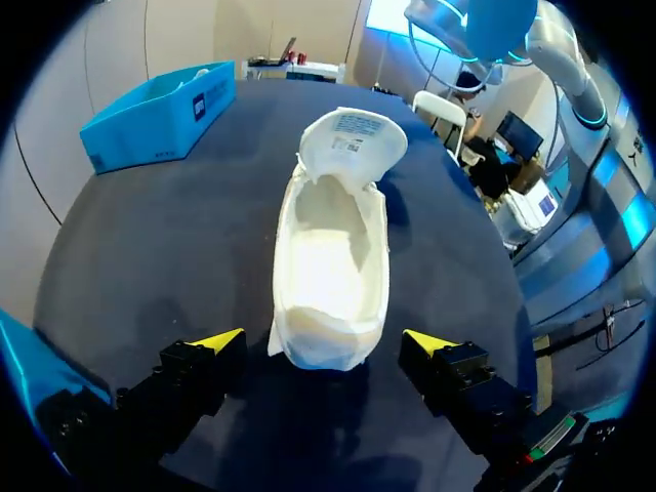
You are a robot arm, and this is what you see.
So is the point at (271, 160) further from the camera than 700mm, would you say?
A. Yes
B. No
B
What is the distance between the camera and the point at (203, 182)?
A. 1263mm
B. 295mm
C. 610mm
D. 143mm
B
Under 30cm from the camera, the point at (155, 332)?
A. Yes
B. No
A
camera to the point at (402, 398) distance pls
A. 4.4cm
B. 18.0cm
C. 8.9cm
B
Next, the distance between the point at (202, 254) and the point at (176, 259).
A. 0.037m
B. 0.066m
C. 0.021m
A
